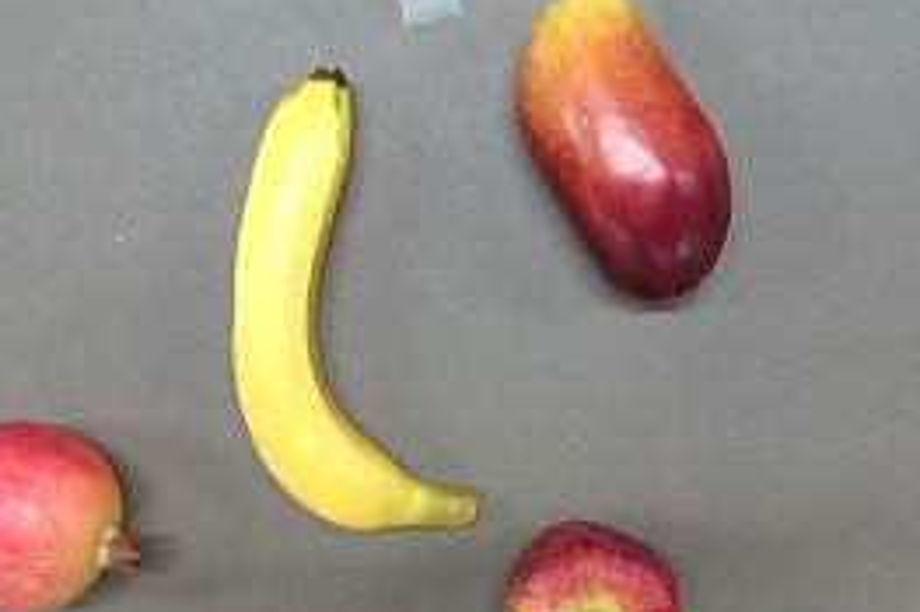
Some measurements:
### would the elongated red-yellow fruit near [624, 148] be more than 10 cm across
nope

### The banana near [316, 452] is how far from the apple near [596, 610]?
about 12.5 cm

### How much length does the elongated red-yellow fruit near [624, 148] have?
about 11.6 cm

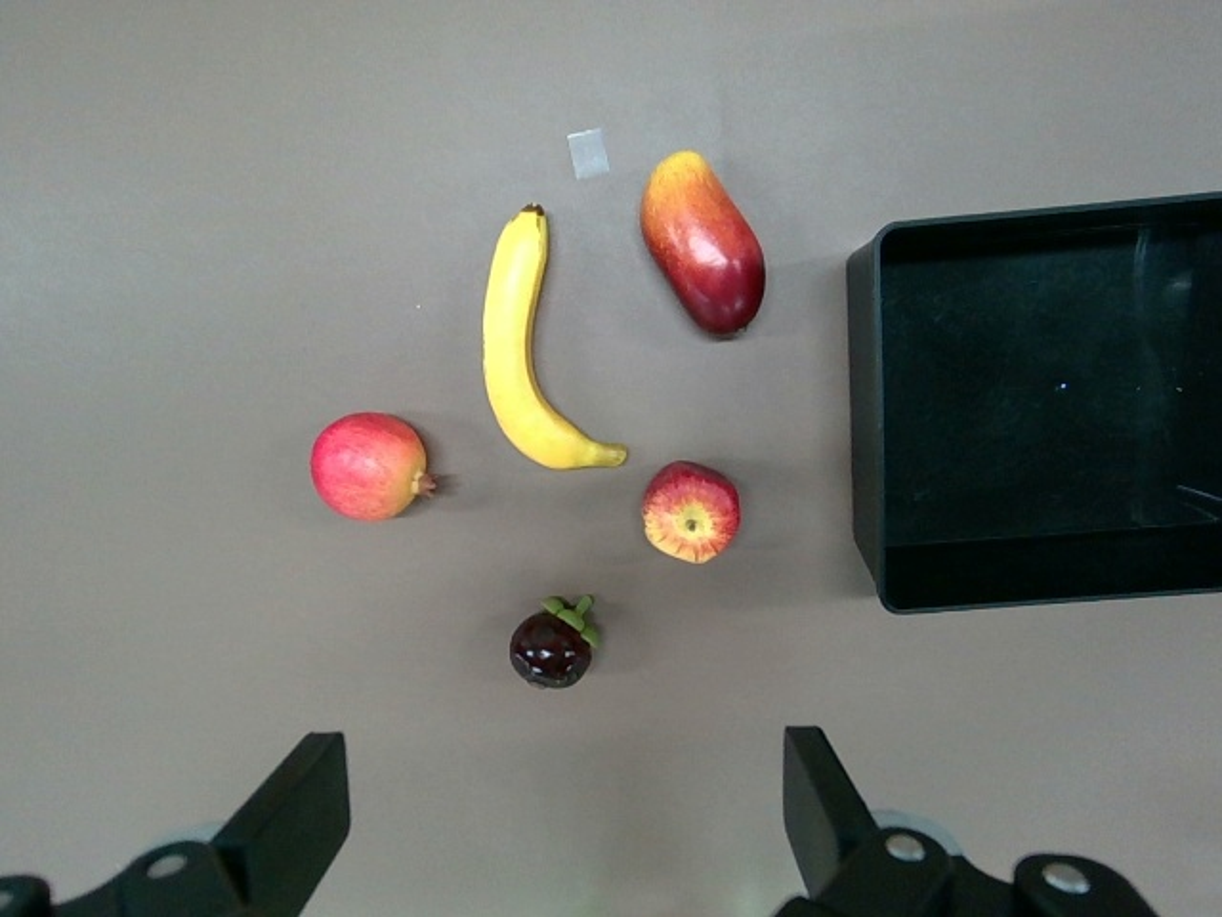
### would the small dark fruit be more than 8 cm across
nope

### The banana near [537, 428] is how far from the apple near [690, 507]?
about 11.9 cm

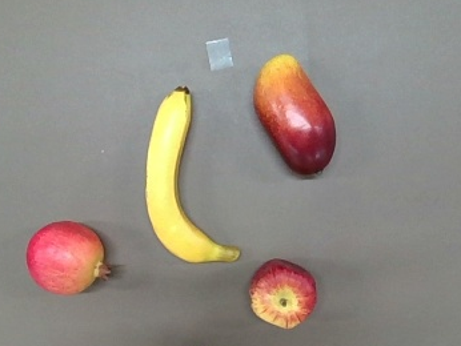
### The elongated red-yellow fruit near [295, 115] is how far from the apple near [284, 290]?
about 17.1 cm

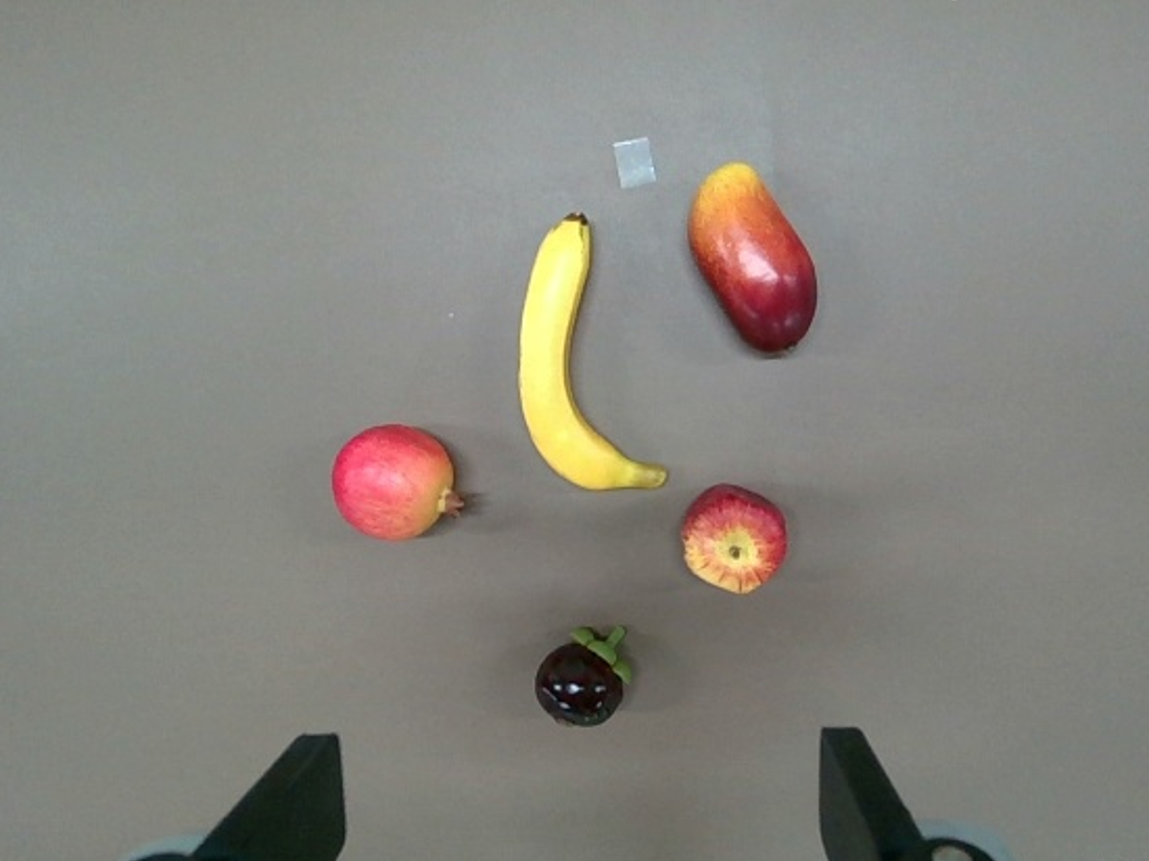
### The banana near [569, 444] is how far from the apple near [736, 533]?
about 12.4 cm

